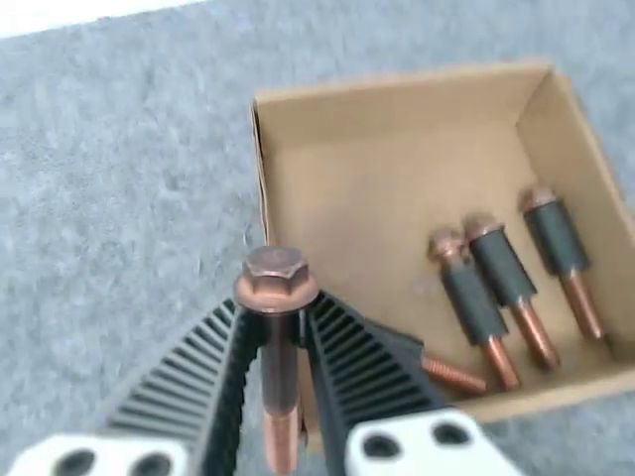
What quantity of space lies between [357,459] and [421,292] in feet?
0.51

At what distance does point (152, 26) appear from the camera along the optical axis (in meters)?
0.29

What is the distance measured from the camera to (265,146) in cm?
23.5

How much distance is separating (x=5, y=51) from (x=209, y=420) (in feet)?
0.99

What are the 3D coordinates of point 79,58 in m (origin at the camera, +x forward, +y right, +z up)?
(0.276, -0.145, 0.112)

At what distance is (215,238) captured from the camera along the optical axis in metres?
0.23

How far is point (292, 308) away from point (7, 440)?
16.6cm

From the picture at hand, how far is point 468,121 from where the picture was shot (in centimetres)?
25.6

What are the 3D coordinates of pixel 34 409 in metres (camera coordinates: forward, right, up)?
(0.196, -0.124, -0.074)

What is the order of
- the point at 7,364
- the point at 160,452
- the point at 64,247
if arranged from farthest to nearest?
the point at 64,247 → the point at 7,364 → the point at 160,452

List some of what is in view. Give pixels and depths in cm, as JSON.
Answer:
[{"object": "copper bolt", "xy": [279, 370], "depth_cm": 11.9}]

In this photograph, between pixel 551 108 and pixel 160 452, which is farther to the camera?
pixel 551 108

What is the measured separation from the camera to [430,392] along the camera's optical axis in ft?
0.28

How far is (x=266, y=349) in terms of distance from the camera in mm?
116

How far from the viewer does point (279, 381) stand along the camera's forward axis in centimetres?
12.1

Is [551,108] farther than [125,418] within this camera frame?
Yes

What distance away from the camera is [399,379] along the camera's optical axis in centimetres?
8.8

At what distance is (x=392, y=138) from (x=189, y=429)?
0.672 ft
